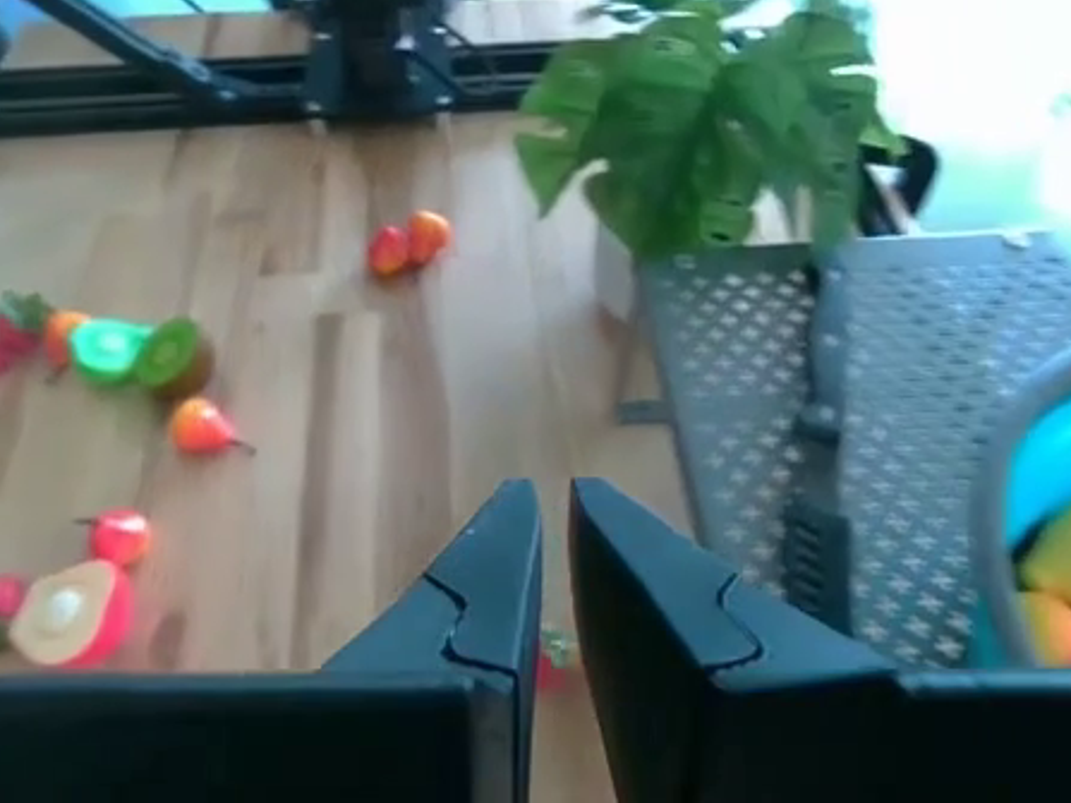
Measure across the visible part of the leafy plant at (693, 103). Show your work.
Actual size ≈ 16.5 cm
Edge pixels: (528, 115), (875, 90)
Apparent size = sqrt((875 - 528)^2 + (115 - 90)^2) = 348 px
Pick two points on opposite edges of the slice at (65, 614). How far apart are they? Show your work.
Actual size ≈ 5.5 cm
Edge pixels: (17, 614), (130, 614)
Apparent size = 130 - 17 = 113 px
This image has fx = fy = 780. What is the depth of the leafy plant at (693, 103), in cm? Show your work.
Distance from the camera = focal length * actual size / apparent size = 780 * 16.5 / 348 = 37.0 cm
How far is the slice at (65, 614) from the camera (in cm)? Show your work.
Distance from the camera = focal length * actual size / apparent size = 780 * 5.5 / 113 = 38.0 cm
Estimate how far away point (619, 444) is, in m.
0.476
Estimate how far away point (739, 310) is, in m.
0.360
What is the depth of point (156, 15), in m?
0.769
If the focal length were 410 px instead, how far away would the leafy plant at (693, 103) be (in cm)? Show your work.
Distance from the camera = focal length * actual size / apparent size = 410 * 16.5 / 348 = 19.4 cm
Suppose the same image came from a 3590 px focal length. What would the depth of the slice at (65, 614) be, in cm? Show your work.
Distance from the camera = focal length * actual size / apparent size = 3590 * 5.5 / 113 = 174.7 cm
